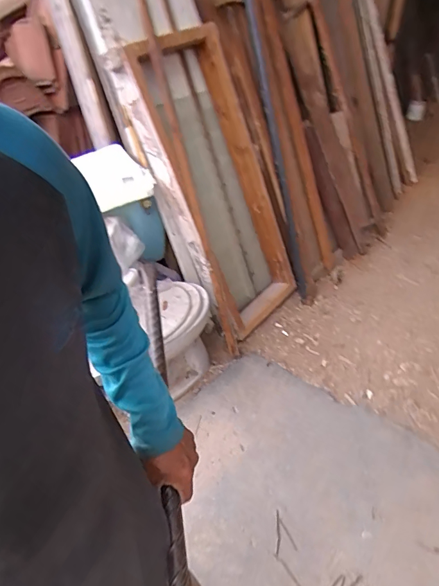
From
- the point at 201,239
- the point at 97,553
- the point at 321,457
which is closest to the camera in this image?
the point at 97,553

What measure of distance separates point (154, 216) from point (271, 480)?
1.183 metres

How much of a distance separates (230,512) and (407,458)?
0.610 meters

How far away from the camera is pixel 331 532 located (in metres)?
1.212

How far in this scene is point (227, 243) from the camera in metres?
2.039

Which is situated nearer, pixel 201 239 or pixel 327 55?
pixel 201 239

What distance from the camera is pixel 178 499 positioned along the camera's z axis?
0.545 m

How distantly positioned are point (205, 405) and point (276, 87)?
5.197ft

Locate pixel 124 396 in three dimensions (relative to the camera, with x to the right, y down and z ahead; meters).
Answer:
(-0.123, 0.134, 0.524)

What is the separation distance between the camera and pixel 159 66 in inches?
59.32

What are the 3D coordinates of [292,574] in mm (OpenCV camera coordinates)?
(208, 795, 1141)

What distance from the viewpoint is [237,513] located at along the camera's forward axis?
4.192 ft

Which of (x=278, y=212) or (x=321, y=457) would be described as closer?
(x=321, y=457)

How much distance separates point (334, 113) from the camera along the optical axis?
2.220m

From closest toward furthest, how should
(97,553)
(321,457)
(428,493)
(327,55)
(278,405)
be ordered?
(97,553) → (428,493) → (321,457) → (278,405) → (327,55)

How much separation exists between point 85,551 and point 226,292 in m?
1.597

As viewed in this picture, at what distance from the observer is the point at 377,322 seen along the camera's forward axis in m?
1.946

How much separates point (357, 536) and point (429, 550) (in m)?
0.192

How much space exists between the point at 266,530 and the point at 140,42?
173.1 centimetres

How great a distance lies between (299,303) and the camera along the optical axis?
2.114m

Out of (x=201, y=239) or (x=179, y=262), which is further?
(x=179, y=262)

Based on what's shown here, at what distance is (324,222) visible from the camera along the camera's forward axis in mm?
2379

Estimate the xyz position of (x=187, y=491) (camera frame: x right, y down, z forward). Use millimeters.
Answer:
(-44, 271, 551)
